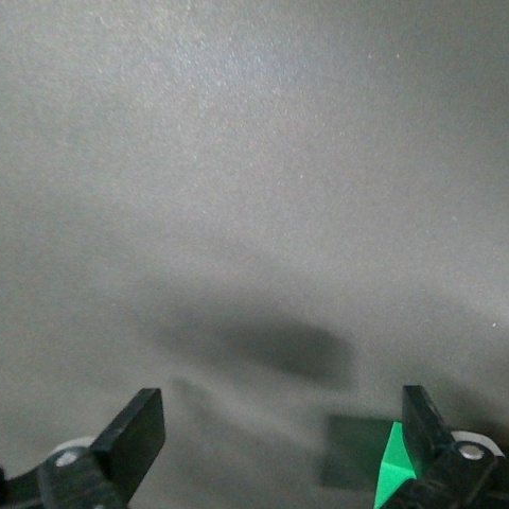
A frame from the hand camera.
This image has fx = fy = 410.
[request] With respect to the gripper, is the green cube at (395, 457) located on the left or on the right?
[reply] Right.
